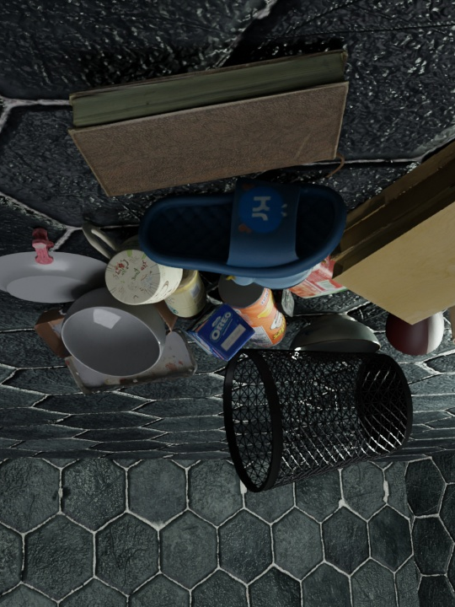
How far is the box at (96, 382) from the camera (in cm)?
112.3
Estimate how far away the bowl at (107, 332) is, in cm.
102.5
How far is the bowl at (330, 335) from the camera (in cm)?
126.6
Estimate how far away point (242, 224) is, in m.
0.741
